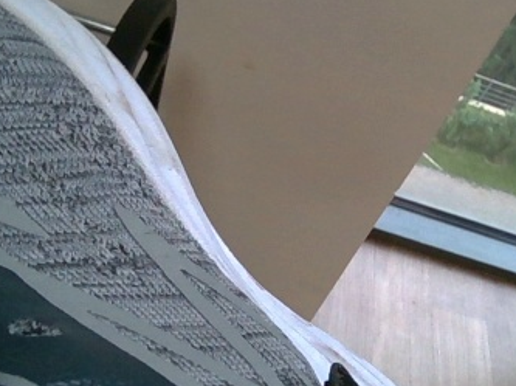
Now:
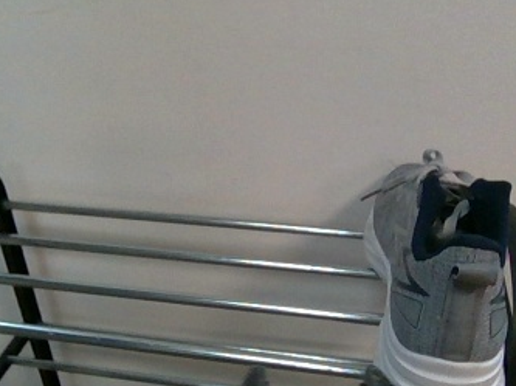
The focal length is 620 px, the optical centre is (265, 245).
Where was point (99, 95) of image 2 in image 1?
out of view
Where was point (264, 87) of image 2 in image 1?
out of view
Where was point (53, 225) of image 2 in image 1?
out of view
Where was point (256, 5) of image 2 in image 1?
out of view
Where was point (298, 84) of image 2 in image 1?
out of view
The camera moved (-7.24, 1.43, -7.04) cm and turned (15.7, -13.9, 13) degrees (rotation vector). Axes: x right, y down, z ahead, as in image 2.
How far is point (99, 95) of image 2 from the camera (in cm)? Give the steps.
Same point in image 1: out of view, so can't triangulate
Depth ≈ 55.4 cm
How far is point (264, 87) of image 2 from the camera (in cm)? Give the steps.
Same point in image 1: out of view, so can't triangulate
Depth ≈ 52.6 cm
